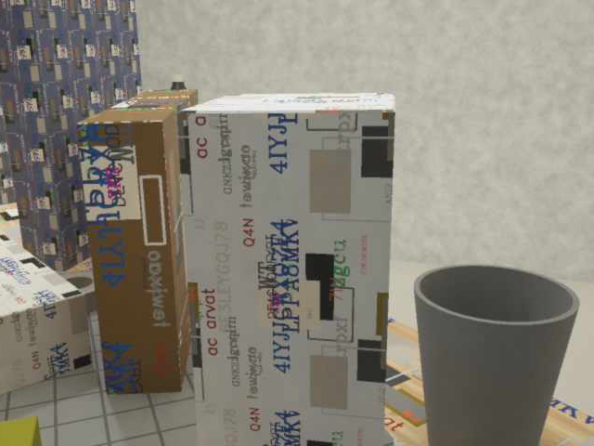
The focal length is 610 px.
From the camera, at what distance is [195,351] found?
0.232 m

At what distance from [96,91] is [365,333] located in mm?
546

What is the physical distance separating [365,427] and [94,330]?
333mm

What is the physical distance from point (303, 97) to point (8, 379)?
11.76 inches

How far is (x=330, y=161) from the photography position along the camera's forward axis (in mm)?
203

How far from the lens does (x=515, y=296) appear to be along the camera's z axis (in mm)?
363

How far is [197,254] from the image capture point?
0.220 m

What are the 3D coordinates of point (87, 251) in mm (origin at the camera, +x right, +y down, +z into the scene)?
(-236, 32, 672)

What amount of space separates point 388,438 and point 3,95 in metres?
0.491

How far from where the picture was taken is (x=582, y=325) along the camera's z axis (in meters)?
2.573

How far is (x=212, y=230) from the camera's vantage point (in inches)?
8.53

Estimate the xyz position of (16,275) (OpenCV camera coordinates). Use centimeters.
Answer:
(-22.0, 4.1, 46.5)

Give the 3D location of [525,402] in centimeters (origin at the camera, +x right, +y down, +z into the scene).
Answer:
(11.4, 9.0, 31.2)

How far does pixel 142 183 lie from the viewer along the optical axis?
1.205 feet

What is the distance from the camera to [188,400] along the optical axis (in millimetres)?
401

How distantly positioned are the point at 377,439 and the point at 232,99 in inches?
5.65

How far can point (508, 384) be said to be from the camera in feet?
1.004
